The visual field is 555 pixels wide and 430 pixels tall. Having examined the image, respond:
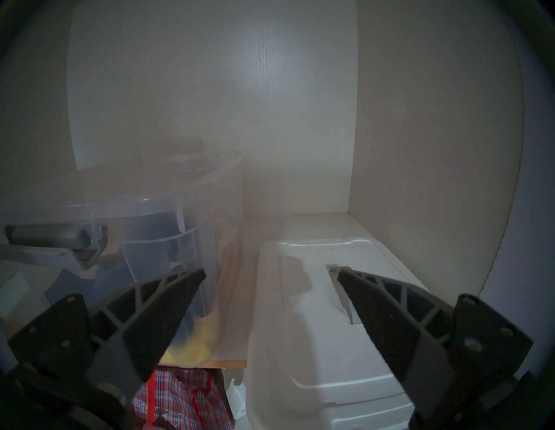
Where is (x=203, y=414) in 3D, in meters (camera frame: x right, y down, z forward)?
(-0.252, 0.724, 0.613)

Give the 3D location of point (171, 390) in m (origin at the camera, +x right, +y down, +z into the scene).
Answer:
(-0.384, 0.670, 0.661)

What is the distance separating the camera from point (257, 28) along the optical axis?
531mm

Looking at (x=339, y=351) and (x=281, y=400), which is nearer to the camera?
(x=281, y=400)

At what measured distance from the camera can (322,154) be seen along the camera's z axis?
0.671 m

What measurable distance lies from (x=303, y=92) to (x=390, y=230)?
18.03 inches

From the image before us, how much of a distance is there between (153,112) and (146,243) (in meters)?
0.622

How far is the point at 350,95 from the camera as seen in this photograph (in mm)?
607

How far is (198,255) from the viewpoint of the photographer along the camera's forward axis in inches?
7.18

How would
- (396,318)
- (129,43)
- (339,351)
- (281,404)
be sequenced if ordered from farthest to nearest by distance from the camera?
1. (129,43)
2. (339,351)
3. (281,404)
4. (396,318)

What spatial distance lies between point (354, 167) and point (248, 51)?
0.473 m

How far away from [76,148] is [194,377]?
0.940 m

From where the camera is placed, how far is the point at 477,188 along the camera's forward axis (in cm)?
24.5

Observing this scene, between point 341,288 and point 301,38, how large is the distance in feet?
2.171

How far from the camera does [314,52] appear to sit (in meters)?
0.562

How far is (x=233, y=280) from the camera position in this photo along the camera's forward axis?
0.362 m

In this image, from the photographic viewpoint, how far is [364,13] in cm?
47.1

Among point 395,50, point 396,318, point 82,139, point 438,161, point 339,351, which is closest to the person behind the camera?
point 396,318

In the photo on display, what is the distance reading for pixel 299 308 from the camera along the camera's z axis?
313 mm

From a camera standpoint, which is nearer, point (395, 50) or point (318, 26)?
point (395, 50)

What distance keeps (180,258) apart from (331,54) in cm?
68.4

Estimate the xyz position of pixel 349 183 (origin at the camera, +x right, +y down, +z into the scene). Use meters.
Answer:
(0.257, -0.095, 0.708)
